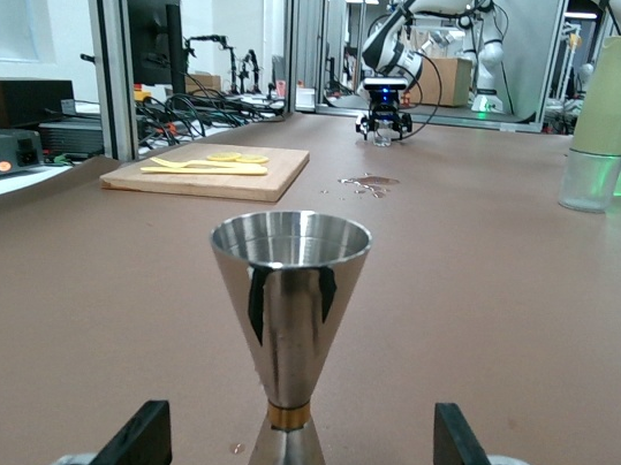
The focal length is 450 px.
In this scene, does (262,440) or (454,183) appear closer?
(262,440)

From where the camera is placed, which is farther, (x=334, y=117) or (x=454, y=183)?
(x=334, y=117)

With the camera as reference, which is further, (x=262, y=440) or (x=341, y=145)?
(x=341, y=145)

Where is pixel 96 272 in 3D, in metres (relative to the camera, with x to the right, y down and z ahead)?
(-0.172, 0.032, 0.366)

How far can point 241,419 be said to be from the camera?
0.710ft

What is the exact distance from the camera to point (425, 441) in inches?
8.13

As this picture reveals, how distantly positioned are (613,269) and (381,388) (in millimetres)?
317

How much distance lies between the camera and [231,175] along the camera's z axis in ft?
2.083

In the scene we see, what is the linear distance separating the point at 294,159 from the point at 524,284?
0.488 m

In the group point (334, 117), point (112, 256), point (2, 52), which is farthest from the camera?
point (2, 52)

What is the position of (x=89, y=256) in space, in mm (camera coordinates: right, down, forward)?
(-192, 21, 395)

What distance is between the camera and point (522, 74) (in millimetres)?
2660

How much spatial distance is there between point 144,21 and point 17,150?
2.624 feet

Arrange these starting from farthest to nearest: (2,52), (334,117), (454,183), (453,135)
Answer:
(2,52) > (334,117) > (453,135) > (454,183)

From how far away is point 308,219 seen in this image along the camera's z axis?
14.9 centimetres

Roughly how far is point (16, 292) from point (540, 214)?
1.946 feet

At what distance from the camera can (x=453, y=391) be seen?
9.48 inches

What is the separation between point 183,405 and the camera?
0.225 m

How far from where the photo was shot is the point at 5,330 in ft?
0.925

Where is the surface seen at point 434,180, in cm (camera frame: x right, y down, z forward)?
(21.8, -9.1, 77.1)

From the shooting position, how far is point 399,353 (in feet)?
0.899

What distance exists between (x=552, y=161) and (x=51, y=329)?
42.82 inches

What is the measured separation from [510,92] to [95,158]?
108.58 inches
